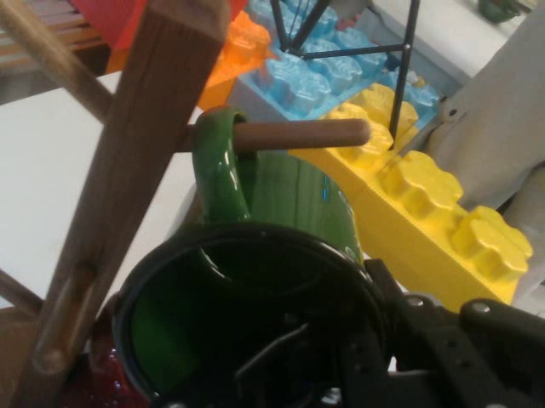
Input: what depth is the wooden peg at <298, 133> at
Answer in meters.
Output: approximately 0.164 m
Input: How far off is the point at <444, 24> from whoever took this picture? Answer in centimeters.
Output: approximately 144.5 cm
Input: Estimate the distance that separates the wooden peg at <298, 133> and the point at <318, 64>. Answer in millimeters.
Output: approximately 914 mm
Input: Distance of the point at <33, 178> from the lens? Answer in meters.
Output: approximately 0.465 m
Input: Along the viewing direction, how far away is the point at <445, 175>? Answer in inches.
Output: approximately 36.8 in
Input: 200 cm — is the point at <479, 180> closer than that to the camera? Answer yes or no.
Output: yes
